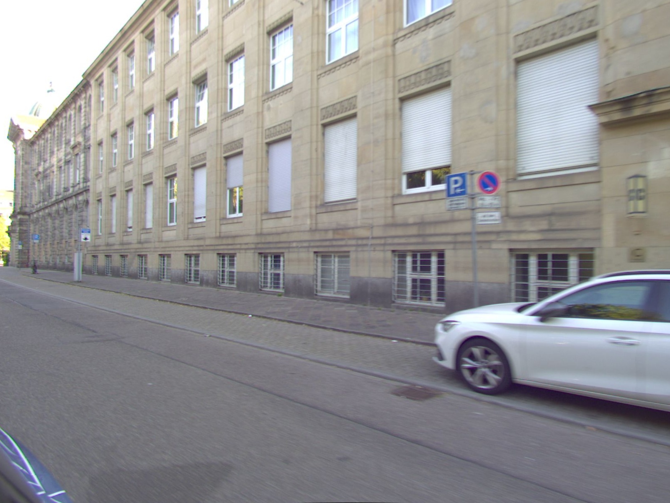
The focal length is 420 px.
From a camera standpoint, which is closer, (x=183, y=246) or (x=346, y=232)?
(x=346, y=232)

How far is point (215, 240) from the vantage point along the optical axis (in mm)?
18558

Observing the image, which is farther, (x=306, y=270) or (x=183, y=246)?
(x=183, y=246)

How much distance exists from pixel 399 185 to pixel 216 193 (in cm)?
1018

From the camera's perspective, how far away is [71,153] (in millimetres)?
39225

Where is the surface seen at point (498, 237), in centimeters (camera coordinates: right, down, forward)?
(364, -31, 911)

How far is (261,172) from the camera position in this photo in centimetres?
1638

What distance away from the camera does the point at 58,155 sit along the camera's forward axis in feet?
145

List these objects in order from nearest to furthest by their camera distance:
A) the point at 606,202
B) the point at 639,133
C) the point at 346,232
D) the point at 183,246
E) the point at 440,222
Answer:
the point at 639,133 → the point at 606,202 → the point at 440,222 → the point at 346,232 → the point at 183,246

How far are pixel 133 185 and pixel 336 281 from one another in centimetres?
1905

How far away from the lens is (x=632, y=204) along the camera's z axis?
23.6 feet

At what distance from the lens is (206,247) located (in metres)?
19.2

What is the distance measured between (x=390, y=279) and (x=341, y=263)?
97.4 inches

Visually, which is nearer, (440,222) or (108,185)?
(440,222)

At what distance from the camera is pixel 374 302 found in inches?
458

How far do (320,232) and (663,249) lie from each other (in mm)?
9056

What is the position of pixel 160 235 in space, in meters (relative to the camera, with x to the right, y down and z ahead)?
(-9.64, -0.88, 23.58)

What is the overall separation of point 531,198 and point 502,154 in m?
1.19

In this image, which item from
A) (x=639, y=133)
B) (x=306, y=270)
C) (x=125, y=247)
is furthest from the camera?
(x=125, y=247)

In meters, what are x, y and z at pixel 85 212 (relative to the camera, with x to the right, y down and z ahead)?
(-20.88, -3.19, 36.04)

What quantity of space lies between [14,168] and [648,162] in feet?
236

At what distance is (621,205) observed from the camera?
24.1 feet

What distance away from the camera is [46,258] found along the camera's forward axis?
46307mm
